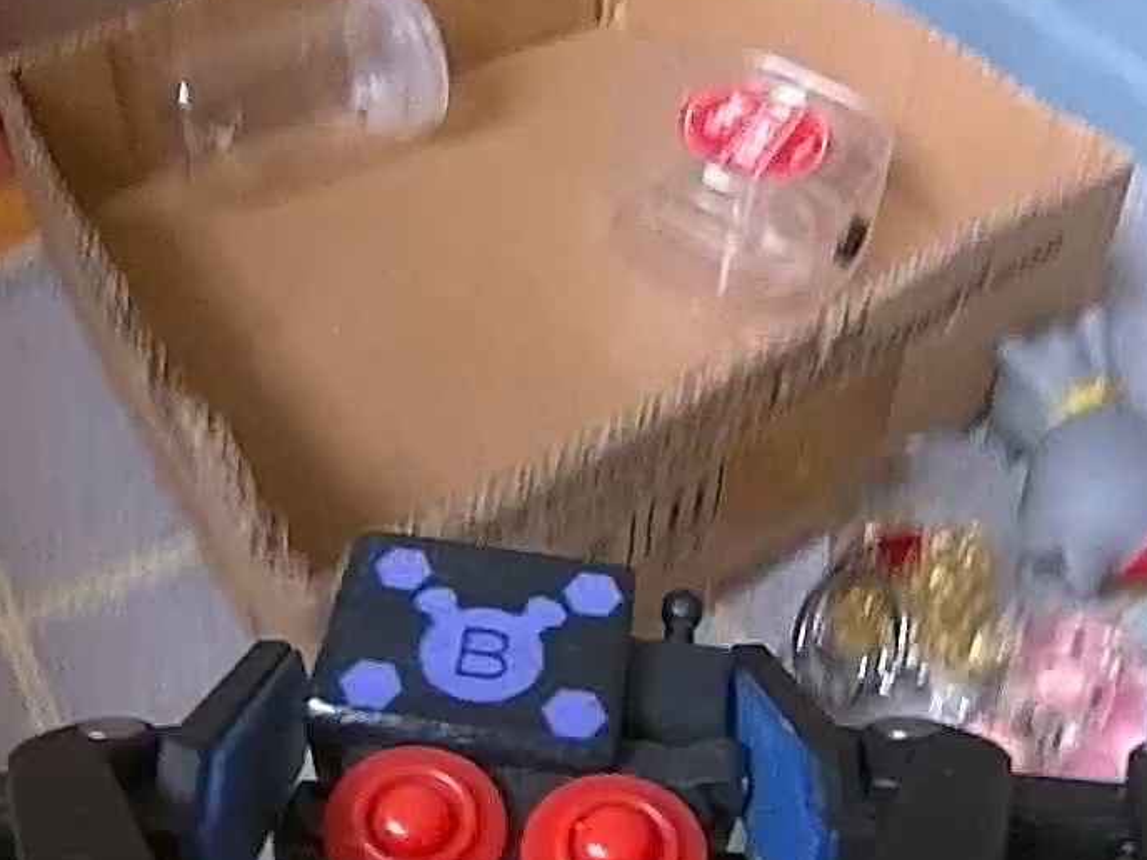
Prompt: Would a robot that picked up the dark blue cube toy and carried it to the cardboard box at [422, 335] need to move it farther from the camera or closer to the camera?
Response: Farther

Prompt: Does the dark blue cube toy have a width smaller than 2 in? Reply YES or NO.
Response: YES

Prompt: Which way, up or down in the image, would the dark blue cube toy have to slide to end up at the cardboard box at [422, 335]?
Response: Up

